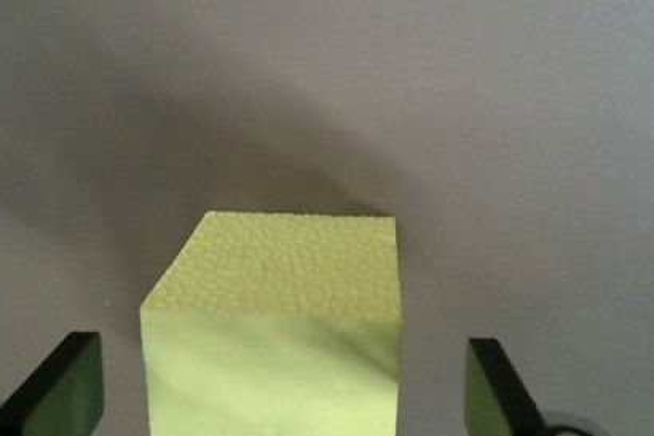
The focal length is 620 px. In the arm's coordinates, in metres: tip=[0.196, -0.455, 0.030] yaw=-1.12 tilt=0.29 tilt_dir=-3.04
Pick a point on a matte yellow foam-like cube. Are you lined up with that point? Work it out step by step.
Matte yellow foam-like cube: at (271, 323)
Where the gripper would land: (285, 368)
Gap right in the picture ≈ 0.002 m
Gap up in the picture ≈ 0.029 m
Picture right, in the arm's axes = (cos(yaw), sin(yaw)) = (cos(-1.12), sin(-1.12)) = (0.436, -0.900)
Picture up, in the arm's axes = (-sin(yaw), cos(yaw)) = (0.900, 0.436)
Move = gap right × picture right + gap up × picture up = 0.002 × (0.436, -0.900) + 0.029 × (0.900, 0.436) = (0.027, 0.011) m
New position = tip + move = (0.196, -0.455) + (0.027, 0.011) = (0.223, -0.444) m
Length of the move = √(0.027² + 0.011²) = 0.029 m
Lined up (within 0.02 m)? 0.029 ≥ 0.02, so no
